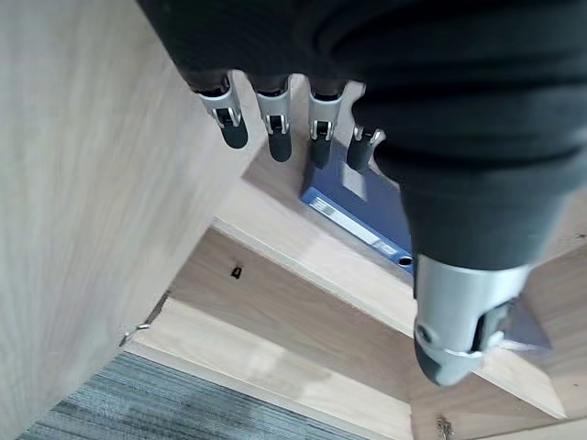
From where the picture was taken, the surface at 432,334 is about 9 centimeters away.
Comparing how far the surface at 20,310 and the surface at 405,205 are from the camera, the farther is the surface at 20,310.
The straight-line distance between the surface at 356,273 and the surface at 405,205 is 34 centimeters.
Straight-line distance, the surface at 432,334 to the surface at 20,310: 21 centimeters.
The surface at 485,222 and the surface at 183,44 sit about 8 centimeters from each other.
